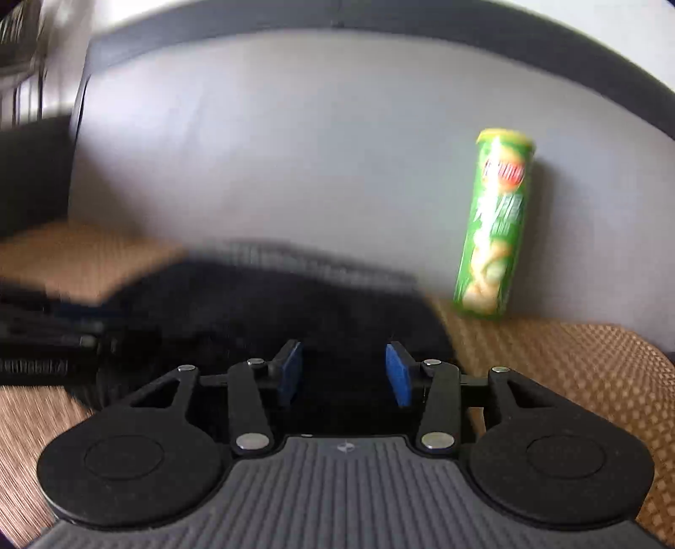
What is the distance between the camera and the spot at pixel x=335, y=184? In millimetres, please.
Seen from the camera, the spot at pixel x=335, y=184 lies at a depth of 379 mm.
What is the distance between the camera and the spot at pixel x=490, y=227? In millimetres, please.
Seen from the camera, the spot at pixel x=490, y=227 lies at a depth of 320 mm.
What is the distance between the camera and the spot at pixel x=490, y=178? In millimetres, please.
Seen from the camera, the spot at pixel x=490, y=178 lies at a depth of 310 mm.
